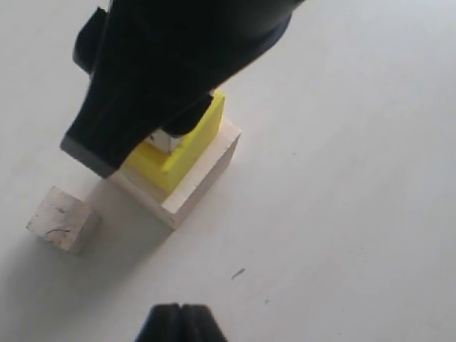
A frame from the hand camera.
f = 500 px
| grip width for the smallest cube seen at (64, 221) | 45 millimeters |
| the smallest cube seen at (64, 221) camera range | 387 millimeters |
